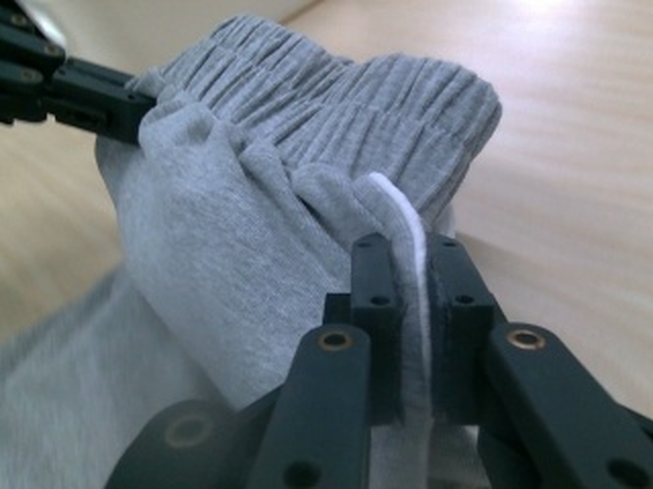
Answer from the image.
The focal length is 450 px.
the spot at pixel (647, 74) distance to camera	236 mm
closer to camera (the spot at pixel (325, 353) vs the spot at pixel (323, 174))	the spot at pixel (325, 353)
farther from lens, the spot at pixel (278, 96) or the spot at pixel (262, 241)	the spot at pixel (278, 96)
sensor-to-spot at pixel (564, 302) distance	168 mm
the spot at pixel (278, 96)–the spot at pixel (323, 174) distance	56 mm
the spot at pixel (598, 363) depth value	151 mm
